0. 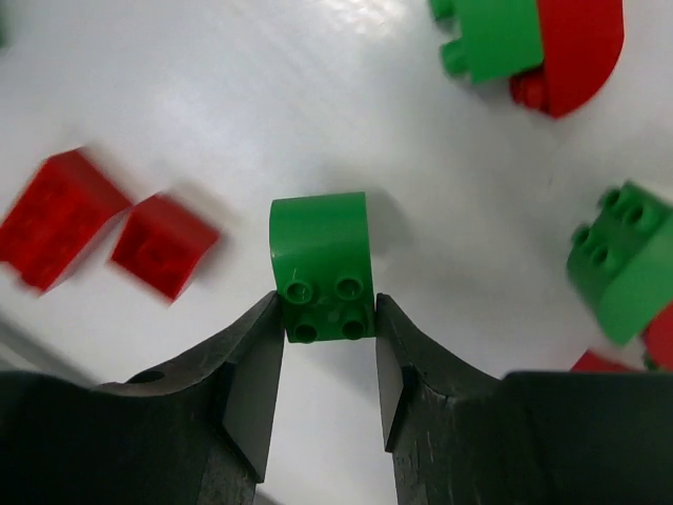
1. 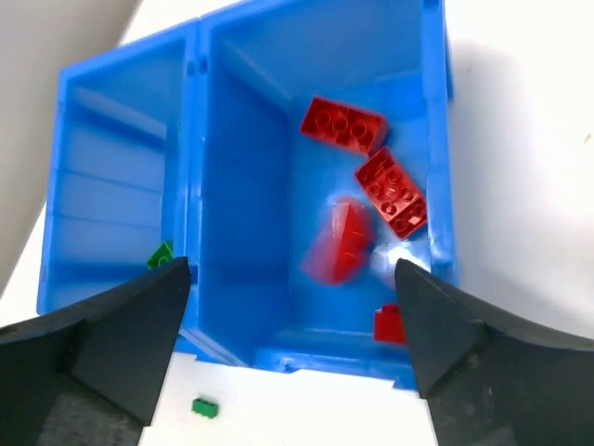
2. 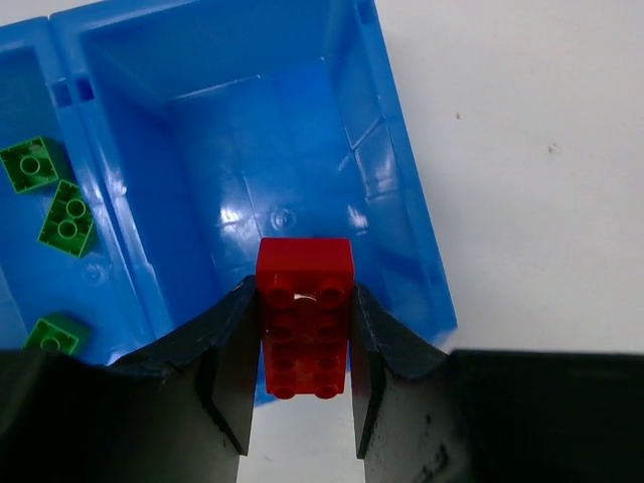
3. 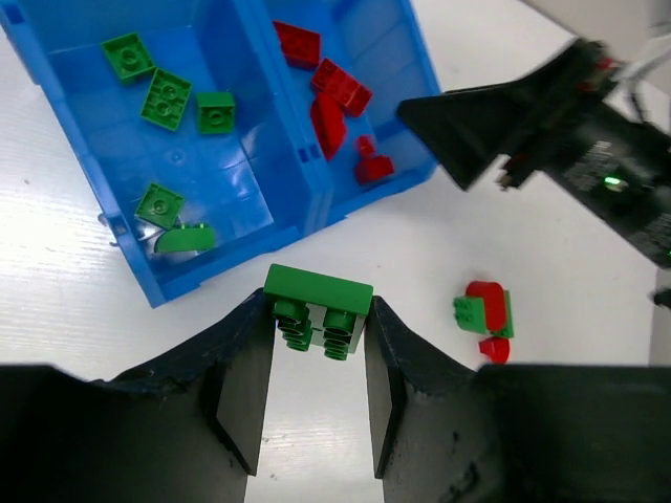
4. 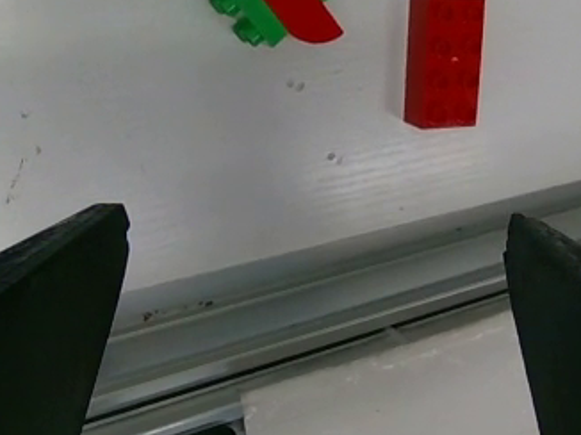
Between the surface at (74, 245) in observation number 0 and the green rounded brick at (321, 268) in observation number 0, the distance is 5 inches.
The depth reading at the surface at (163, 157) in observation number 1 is 15 inches.
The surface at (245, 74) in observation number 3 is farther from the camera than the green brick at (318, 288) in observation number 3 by 8 inches.
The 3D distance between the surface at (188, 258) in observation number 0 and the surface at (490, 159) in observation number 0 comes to 5 inches.
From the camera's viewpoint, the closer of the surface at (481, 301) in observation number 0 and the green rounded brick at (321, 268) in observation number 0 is the green rounded brick at (321, 268) in observation number 0.
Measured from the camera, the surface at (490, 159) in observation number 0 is 6 inches away.
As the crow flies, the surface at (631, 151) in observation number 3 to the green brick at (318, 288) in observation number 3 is 9 inches.
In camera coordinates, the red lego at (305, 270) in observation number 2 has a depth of 5 inches.
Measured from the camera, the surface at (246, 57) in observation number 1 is 10 inches away.
